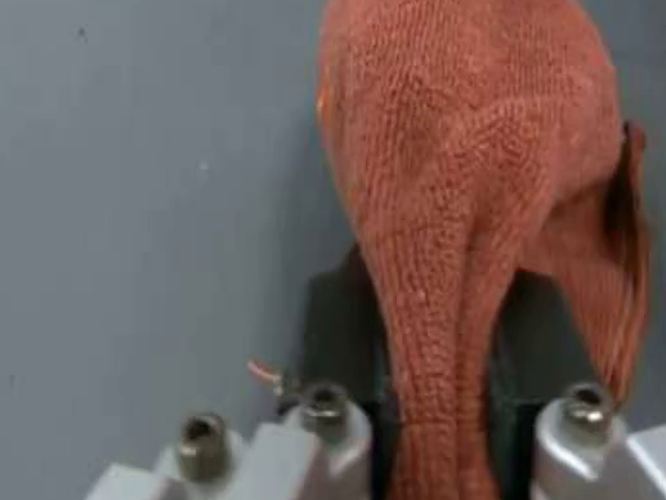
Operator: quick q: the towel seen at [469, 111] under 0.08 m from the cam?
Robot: No.
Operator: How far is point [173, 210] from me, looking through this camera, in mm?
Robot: Somewhere near 231 mm.
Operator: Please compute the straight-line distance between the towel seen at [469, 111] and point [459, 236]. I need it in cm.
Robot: I get 2.2 cm.
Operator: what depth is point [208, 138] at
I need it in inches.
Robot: Estimated at 9.9 in.
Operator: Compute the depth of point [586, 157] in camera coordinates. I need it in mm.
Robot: Its depth is about 137 mm.
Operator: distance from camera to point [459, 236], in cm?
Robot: Maybe 11.0 cm.
